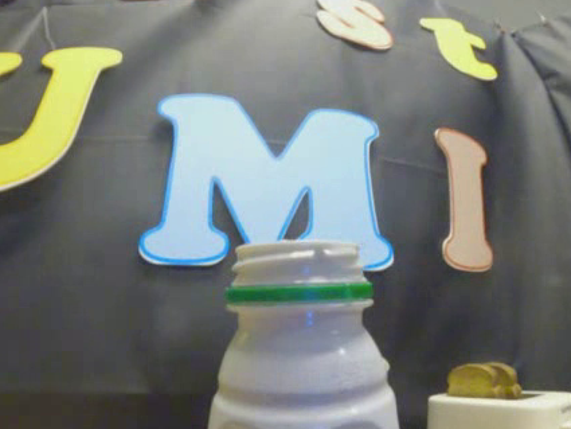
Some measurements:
Q: Which of these two is further from the camera: the spot at (560, 225), the spot at (120, 307)? Tell me briefly.
A: Looks like the spot at (560, 225).
Q: Of the spot at (547, 74) and the spot at (199, 43), which one is farther from the camera? Tell me briefly.
A: The spot at (547, 74), by depth.
Q: What depth would a depth sensor at the camera report for the spot at (10, 47) (millimetres)? Answer in a sentence.
A: It's 643 mm away.
